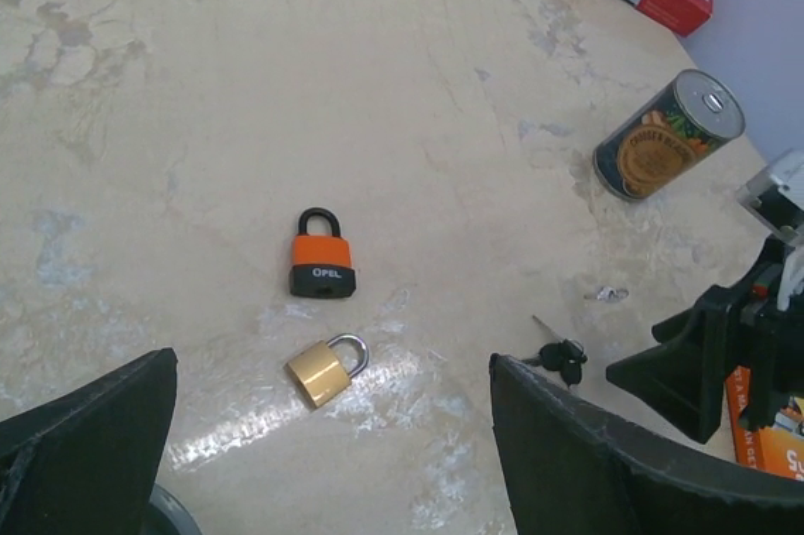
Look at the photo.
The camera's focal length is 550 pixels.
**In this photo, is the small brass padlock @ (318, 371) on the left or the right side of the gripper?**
left

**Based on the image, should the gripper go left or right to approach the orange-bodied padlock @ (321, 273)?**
left

